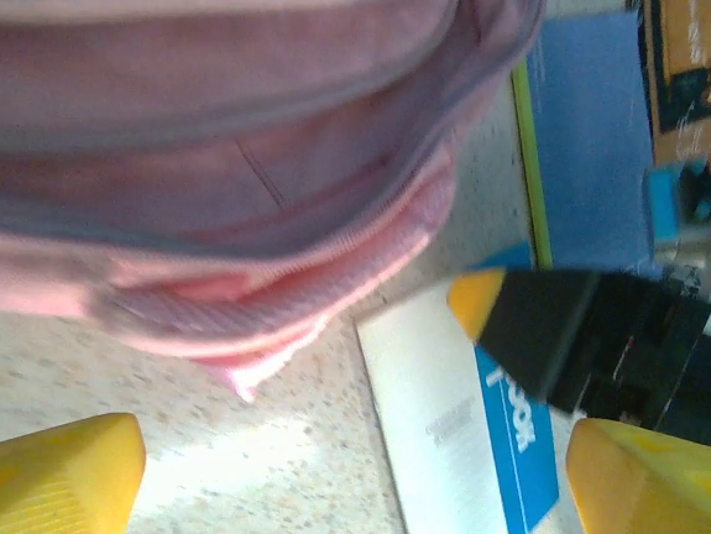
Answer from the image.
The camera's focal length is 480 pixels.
What is the Euclidean distance between the student bag seen at column 224, row 131 and the notebook seen at column 447, row 440?
Answer:
21.6 centimeters
Estimate the distance from the camera to the student bag seen at column 224, row 131.
Answer:
14.6 centimeters
Determine whether the spot at pixel column 637, row 419 is positioned at a distance of less than 30 centimeters from the camera. Yes or no?
Answer:
yes
From where this photo was taken, how far away is the notebook seen at column 447, row 440?
Answer:
28.0 centimeters
Need depth of the spot at pixel column 414, row 183 from the camera.
Answer:
16.1 centimeters
Need depth of the spot at pixel column 445, row 450 from the camera.
Answer:
28.1 centimeters
Could you estimate how much farther the spot at pixel column 365, row 388 is from the camera than the spot at pixel column 125, row 139?
Answer:
11.2 centimeters
